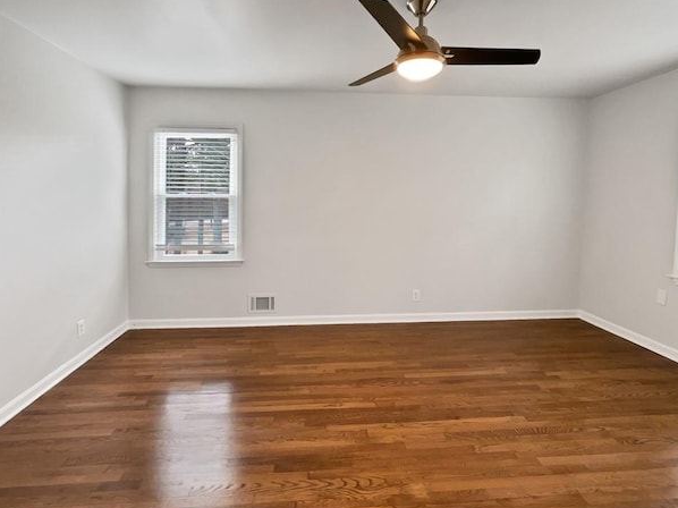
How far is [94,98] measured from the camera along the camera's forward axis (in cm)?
364

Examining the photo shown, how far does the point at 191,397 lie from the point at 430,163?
324 cm

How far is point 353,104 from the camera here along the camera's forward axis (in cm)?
449

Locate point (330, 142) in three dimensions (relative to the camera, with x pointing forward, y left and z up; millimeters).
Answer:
(4509, 88, 1160)

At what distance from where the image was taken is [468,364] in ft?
11.7

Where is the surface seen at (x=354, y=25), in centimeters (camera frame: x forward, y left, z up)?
(272, -10, 144)

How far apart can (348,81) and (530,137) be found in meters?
2.15

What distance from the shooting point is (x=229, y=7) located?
8.11 ft

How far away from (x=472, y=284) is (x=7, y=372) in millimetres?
4104

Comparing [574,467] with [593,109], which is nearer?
[574,467]

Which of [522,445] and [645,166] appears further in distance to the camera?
[645,166]

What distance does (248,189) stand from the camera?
14.7 feet

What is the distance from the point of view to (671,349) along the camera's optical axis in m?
3.70

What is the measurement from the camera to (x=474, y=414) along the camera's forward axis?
2.72m

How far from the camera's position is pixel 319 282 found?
4629 millimetres

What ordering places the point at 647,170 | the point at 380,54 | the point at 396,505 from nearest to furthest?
the point at 396,505, the point at 380,54, the point at 647,170

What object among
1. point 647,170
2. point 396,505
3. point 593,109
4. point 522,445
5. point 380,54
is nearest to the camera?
point 396,505

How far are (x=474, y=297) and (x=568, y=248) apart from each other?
1.21m

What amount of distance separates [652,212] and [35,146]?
16.3ft

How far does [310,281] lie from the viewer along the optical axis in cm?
462

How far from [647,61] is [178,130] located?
4.15m

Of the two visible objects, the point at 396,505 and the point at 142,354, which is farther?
the point at 142,354

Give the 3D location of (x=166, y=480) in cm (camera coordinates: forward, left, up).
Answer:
(207, 82, -107)
